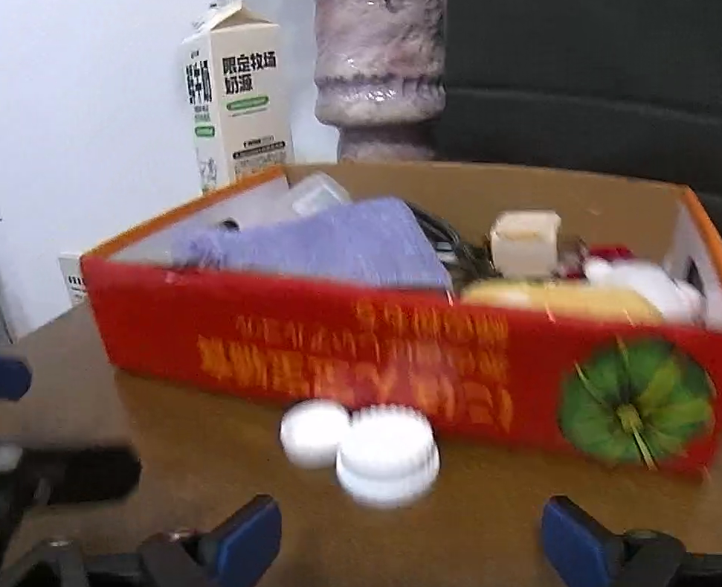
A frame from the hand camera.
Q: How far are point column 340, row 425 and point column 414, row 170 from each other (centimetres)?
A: 24.4
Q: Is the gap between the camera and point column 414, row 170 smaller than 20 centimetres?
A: No.
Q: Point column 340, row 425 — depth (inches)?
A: 9.0
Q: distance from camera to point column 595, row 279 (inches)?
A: 10.3
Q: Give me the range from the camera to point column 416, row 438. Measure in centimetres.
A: 20.2
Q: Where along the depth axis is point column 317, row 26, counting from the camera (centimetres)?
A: 47.3
